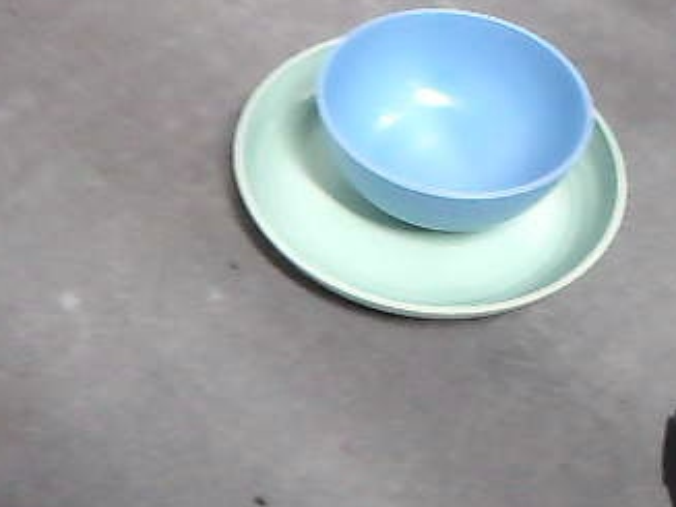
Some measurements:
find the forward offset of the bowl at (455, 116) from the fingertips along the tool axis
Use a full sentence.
Along where the gripper points, the separation between its tips and the bowl is 40.0 centimetres.
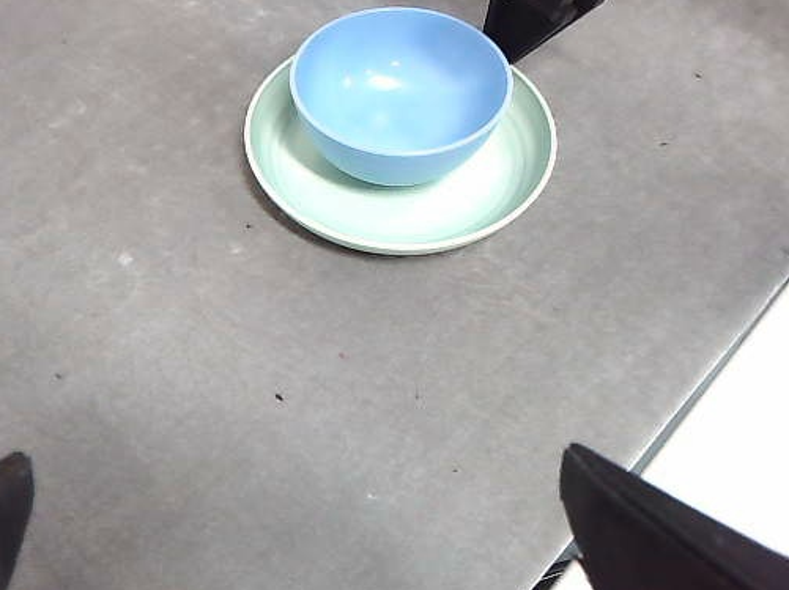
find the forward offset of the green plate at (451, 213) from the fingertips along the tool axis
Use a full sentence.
Along where the gripper points, the separation between its tips and the green plate is 32.7 centimetres.
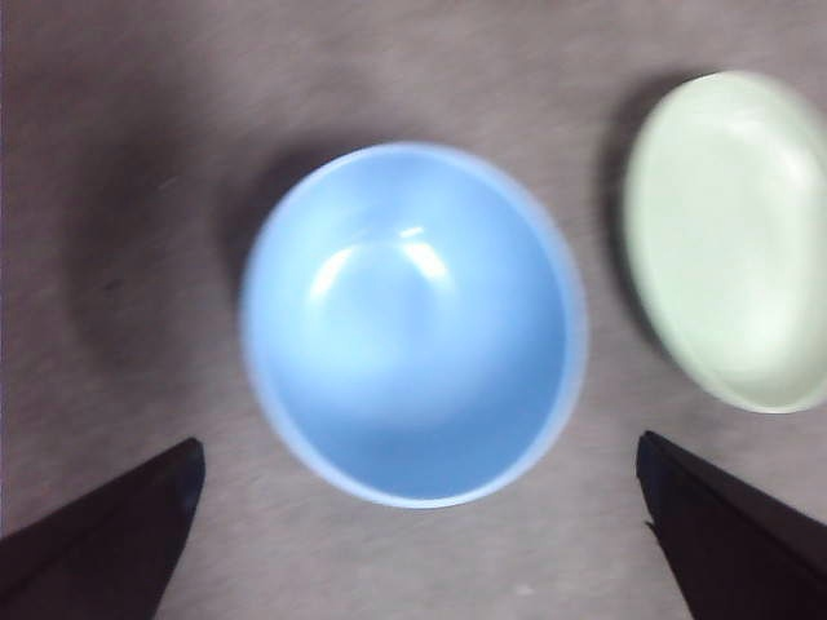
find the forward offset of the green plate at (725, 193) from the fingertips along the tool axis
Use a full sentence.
Along where the gripper points, the separation between its tips and the green plate is 25.3 centimetres.
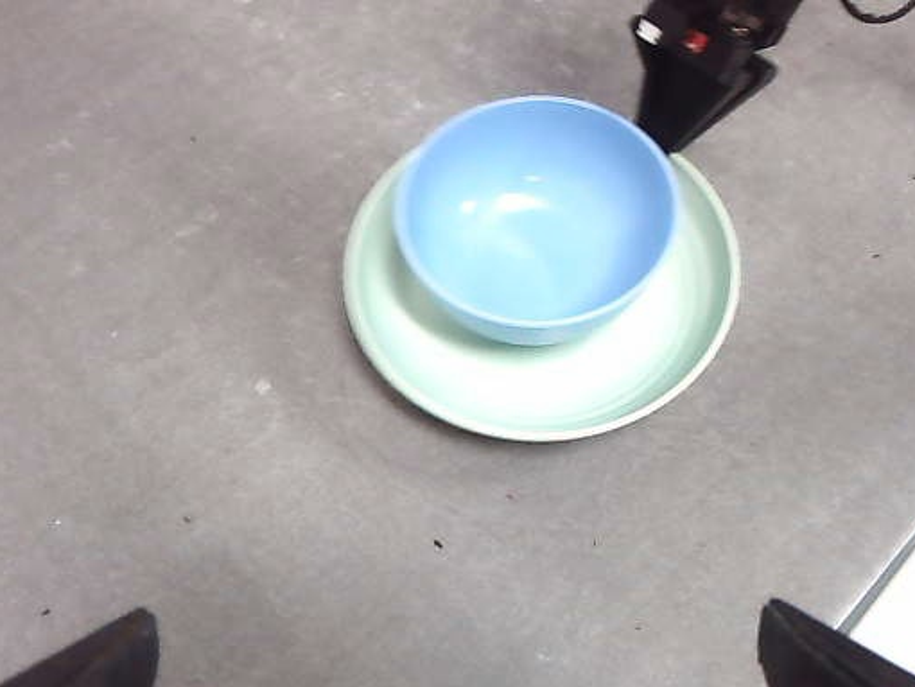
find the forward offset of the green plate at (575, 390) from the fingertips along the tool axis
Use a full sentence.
Along where the gripper points, the separation between its tips and the green plate is 30.1 centimetres.
